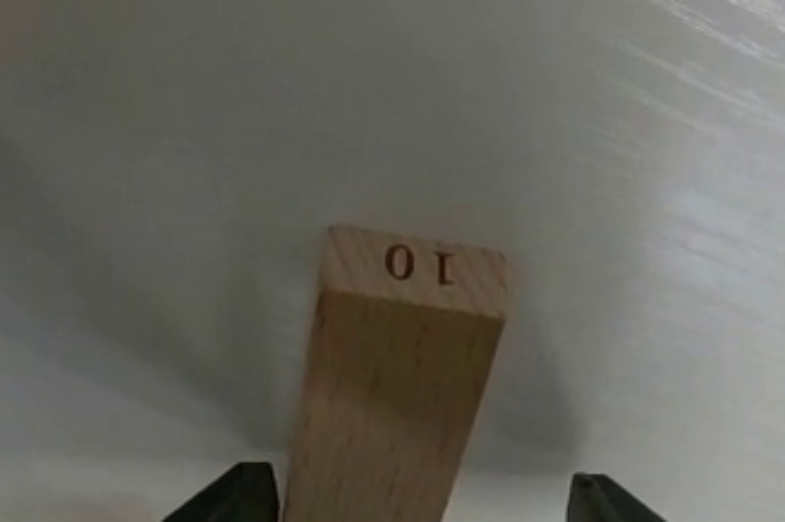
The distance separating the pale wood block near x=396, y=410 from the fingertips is 1 in.
